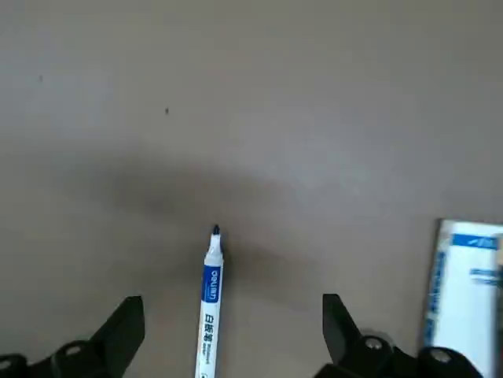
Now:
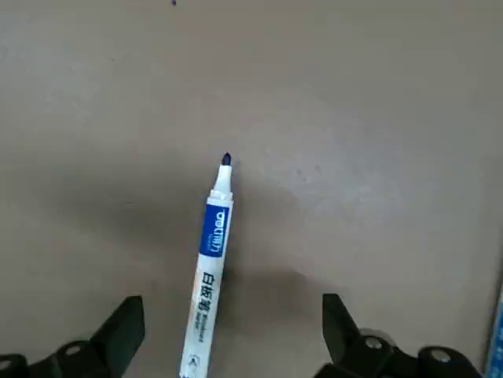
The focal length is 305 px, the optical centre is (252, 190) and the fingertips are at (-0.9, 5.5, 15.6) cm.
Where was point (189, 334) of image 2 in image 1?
[199, 358]
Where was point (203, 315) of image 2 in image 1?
[208, 344]
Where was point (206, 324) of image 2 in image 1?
[210, 350]
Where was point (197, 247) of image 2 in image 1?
[200, 294]
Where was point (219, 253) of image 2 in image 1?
[216, 299]
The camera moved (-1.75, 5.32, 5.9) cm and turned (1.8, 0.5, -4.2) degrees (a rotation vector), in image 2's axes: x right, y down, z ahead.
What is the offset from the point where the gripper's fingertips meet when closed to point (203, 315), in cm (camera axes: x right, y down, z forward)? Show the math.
In image 1: (208, 344)
Lens distortion: small
With the camera's turn undone = (208, 344) rotated by (-1.8, -0.5, 4.2) degrees = (193, 353)
Parallax in y = 353 - 315 = 38 px
Pixels from centre = 353 - 190 = 163 px
Depth = (focal length · move down - pixels from centre · move ahead) / parallax = (305 · 5.32 - 163 · 5.9) / 38 = (1622.6 - 961.7) / 38 = 660.9 / 38 = 17.4 cm
Right of the camera = (x - centre x) · depth / focal length = (203 - 252) · 17.4 / 305 = -2.8 cm
Down from the camera = (y - centre y) · depth / focal length = (315 - 190) · 17.4 / 305 = 7.1 cm
Offset = (right, down, depth) - fingertips = (-2.8, 7.1, 17.4) - (-0.9, 5.5, 15.6) = (-1.9, 1.6, 1.8) cm
If I closed now, would that point be between the fingertips? no
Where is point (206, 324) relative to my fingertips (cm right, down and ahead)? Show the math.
In image 1: (210, 350)
Lens distortion: small
With the camera's turn undone = (210, 350) rotated by (-1.8, -0.5, 4.2) degrees = (194, 359)
Parallax in y = 359 - 324 = 35 px
Pixels from centre = 359 - 190 = 169 px
Depth = (focal length · move down - pixels from centre · move ahead) / parallax = (305 · 5.32 - 169 · 5.9) / 35 = (1622.6 - 997.1) / 35 = 625.5 / 35 = 17.9 cm
Right of the camera = (x - centre x) · depth / focal length = (206 - 252) · 17.9 / 305 = -2.7 cm
Down from the camera = (y - centre y) · depth / focal length = (324 - 190) · 17.9 / 305 = 7.9 cm
Offset = (right, down, depth) - fingertips = (-2.7, 7.9, 17.9) - (-0.9, 5.5, 15.6) = (-1.8, 2.4, 2.3) cm
If I closed now, would that point be between the fingertips? no
